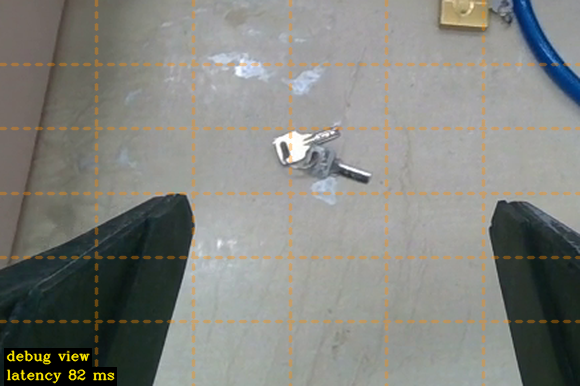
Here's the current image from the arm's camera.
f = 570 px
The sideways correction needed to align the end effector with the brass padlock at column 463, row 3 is 0.069 m right.
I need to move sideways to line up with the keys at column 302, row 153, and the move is 0.034 m left.
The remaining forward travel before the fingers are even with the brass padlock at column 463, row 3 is 0.224 m.
